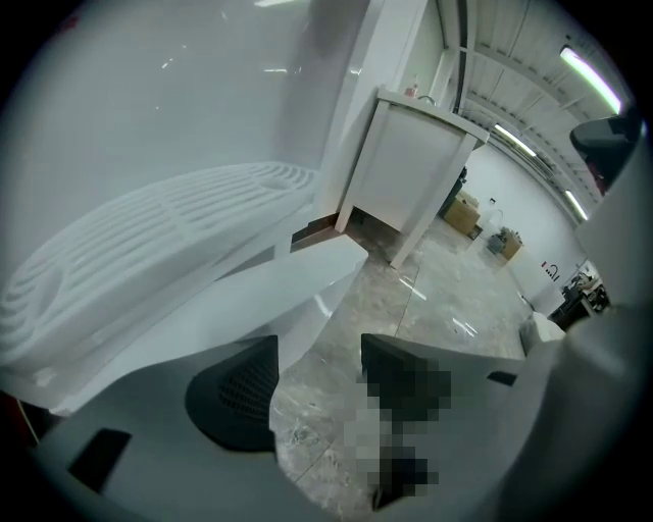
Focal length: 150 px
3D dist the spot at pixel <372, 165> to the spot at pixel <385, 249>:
516 mm
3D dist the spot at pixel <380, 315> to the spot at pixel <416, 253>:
744 mm
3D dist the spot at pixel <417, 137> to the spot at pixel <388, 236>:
718 mm
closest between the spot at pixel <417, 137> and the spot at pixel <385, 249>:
The spot at pixel <417, 137>
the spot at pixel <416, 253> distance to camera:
1071 mm
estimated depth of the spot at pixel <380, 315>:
580 mm
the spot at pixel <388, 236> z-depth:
1126 mm
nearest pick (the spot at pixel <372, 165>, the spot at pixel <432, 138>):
The spot at pixel <432, 138>
